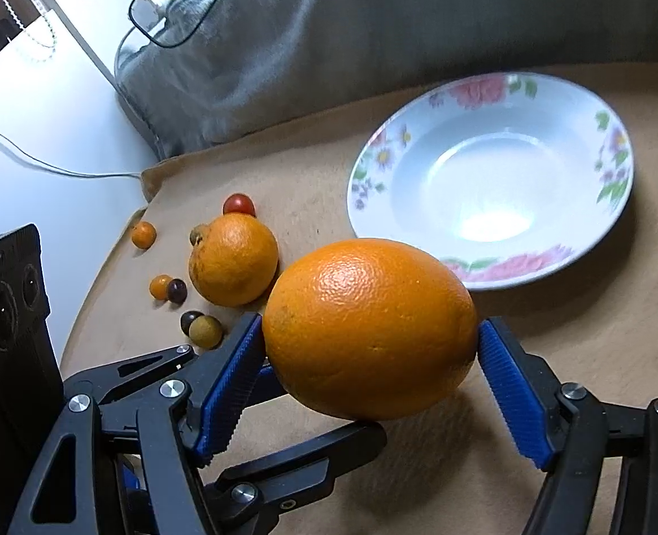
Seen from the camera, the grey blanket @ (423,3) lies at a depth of 19.6 centimetres.
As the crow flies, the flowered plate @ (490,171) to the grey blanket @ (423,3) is 13.9 centimetres.
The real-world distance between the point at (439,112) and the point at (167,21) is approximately 33.8 centimetres.
